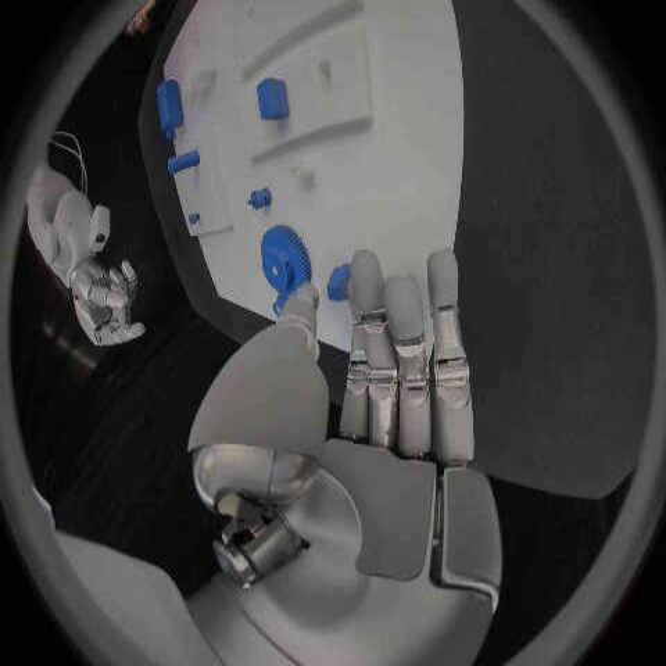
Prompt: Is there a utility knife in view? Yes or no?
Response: no

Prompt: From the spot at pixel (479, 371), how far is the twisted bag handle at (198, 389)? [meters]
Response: I'd need a view that shows the twisted bag handle, and this one doesn't.

